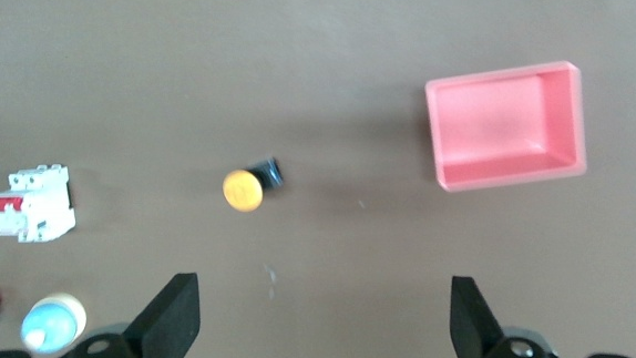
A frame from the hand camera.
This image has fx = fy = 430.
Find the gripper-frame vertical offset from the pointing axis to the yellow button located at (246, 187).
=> Down 31 millimetres.
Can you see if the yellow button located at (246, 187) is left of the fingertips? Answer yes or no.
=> Yes.
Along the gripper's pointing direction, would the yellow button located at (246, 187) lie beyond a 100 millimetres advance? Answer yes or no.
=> Yes.
